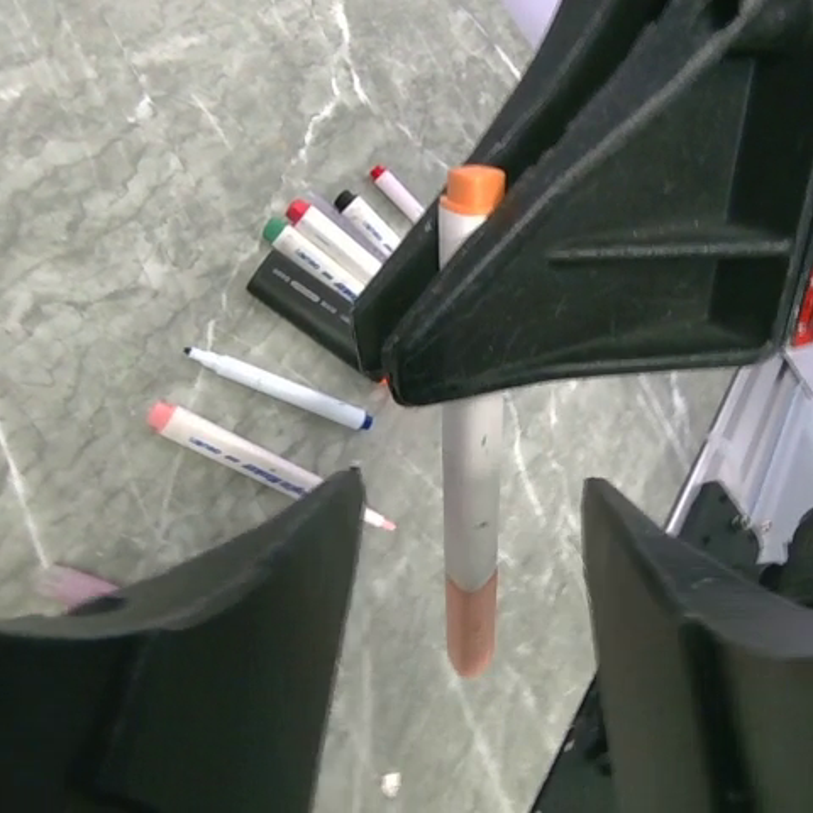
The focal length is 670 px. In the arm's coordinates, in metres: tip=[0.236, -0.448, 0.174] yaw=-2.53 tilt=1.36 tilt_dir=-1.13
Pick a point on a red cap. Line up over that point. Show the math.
Red cap: pixel (300, 207)
Spot straight below the gripper: (472, 489)
Offset right in the image ~ -0.009 m
Offset up in the image ~ 0.163 m
Image right, in the arm's axes = (cos(yaw), sin(yaw)) = (cos(-2.53), sin(-2.53)) = (-0.819, -0.574)
Image up, in the arm's axes = (-sin(yaw), cos(yaw)) = (0.574, -0.819)
Move = offset right * image right + offset up * image up = -0.009 * (-0.819, -0.574) + 0.163 * (0.574, -0.819) = (0.101, -0.128) m
Target = tip + move = (0.236, -0.448) + (0.101, -0.128) = (0.337, -0.576) m
Length of the move = sqrt(0.101**2 + (-0.128)**2) = 0.163 m
Lined up before the move (within 0.02 m)? 0.163 >= 0.02, so no
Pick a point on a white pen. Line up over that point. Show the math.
White pen: pixel (236, 371)
Spot straight below the gripper: (472, 489)
Offset right in the image ~ -0.019 m
Offset up in the image ~ 0.081 m
Image right, in the arm's axes = (cos(yaw), sin(yaw)) = (cos(-2.53), sin(-2.53)) = (-0.819, -0.574)
Image up, in the arm's axes = (-sin(yaw), cos(yaw)) = (0.574, -0.819)
Move = offset right * image right + offset up * image up = -0.019 * (-0.819, -0.574) + 0.081 * (0.574, -0.819) = (0.062, -0.055) m
Target = tip + move = (0.236, -0.448) + (0.062, -0.055) = (0.298, -0.503) m
Length of the move = sqrt(0.062**2 + (-0.055)**2) = 0.083 m
Lined up before the move (within 0.02 m)? 0.083 >= 0.02, so no
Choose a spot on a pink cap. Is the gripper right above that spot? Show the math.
Pink cap: pixel (160, 414)
Spot straight below the gripper: (472, 489)
Offset right in the image ~ -0.043 m
Offset up in the image ~ 0.054 m
Image right, in the arm's axes = (cos(yaw), sin(yaw)) = (cos(-2.53), sin(-2.53)) = (-0.819, -0.574)
Image up, in the arm's axes = (-sin(yaw), cos(yaw)) = (0.574, -0.819)
Move = offset right * image right + offset up * image up = -0.043 * (-0.819, -0.574) + 0.054 * (0.574, -0.819) = (0.066, -0.020) m
Target = tip + move = (0.236, -0.448) + (0.066, -0.020) = (0.302, -0.468) m
Length of the move = sqrt(0.066**2 + (-0.020)**2) = 0.069 m
Lined up (within 0.02 m)? 0.069 >= 0.02, so no
